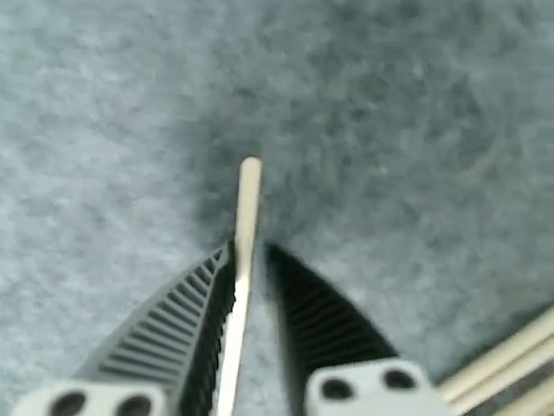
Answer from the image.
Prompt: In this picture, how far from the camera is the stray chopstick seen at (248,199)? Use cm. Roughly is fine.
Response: 12

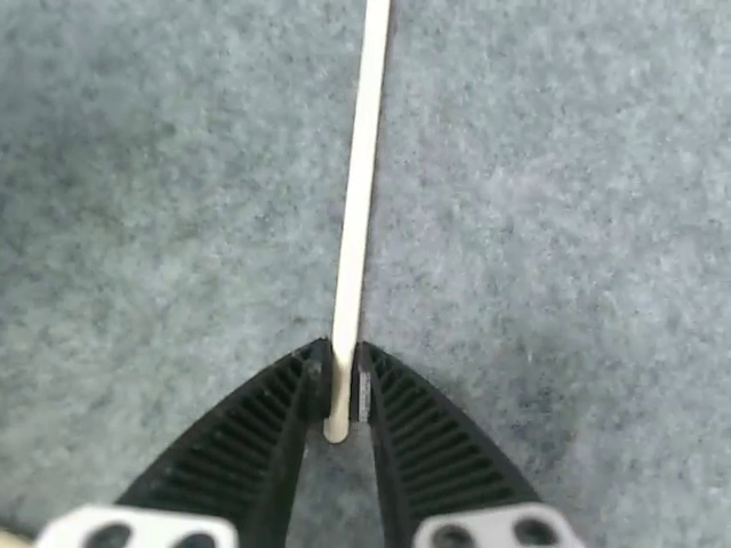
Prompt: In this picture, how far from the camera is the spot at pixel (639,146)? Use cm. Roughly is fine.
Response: 16

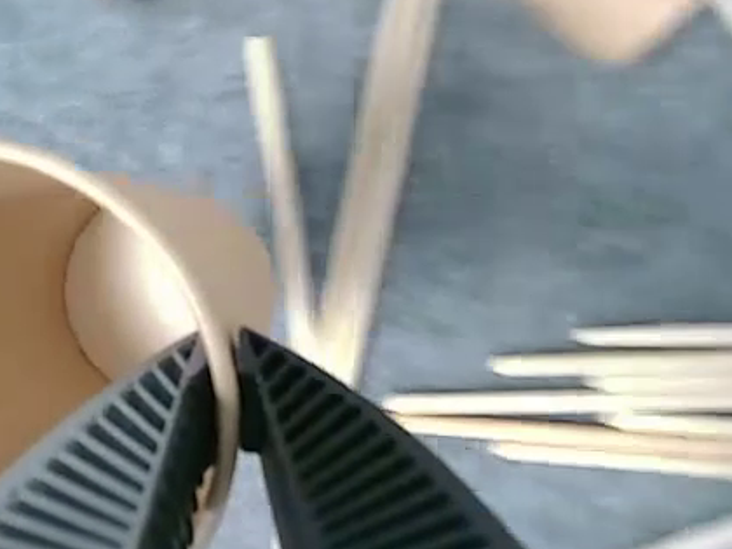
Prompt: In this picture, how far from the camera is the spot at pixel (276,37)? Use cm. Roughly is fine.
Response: 26

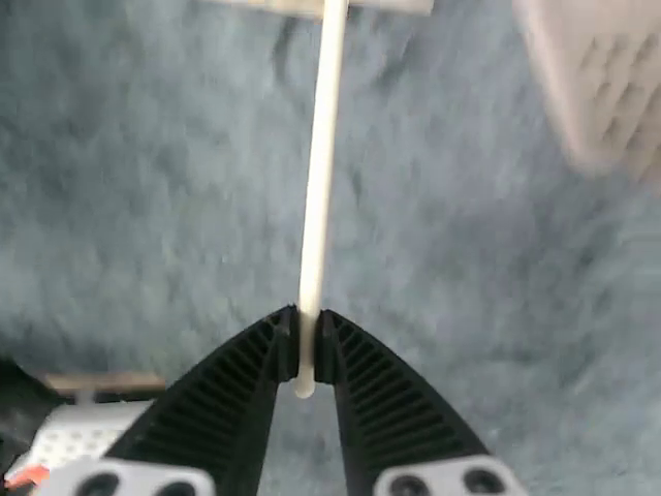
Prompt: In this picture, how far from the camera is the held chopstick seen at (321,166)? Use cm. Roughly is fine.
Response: 12

